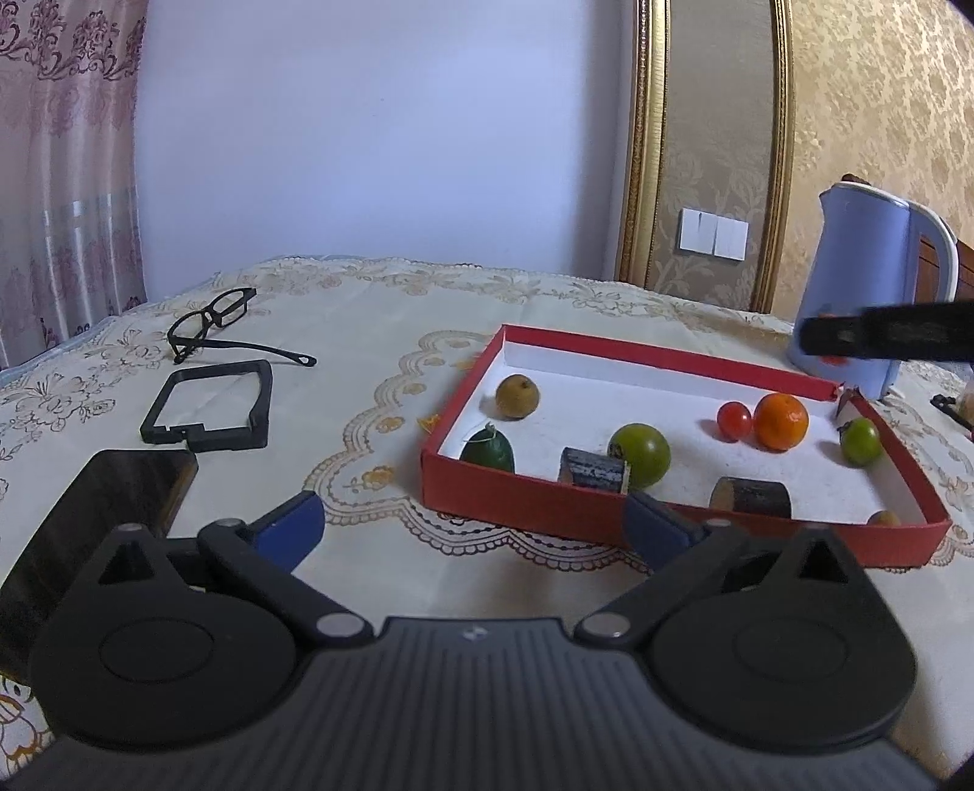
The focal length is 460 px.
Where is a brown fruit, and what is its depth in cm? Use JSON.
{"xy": [516, 396], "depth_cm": 28.4}
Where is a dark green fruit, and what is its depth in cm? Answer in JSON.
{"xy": [487, 449], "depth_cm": 20.7}
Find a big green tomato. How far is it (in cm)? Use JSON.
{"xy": [641, 455], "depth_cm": 21.8}
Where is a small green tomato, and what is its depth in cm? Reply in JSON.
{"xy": [860, 442], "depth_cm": 24.0}
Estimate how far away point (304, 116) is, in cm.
84.4
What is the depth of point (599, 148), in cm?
87.4
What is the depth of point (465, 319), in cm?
48.0
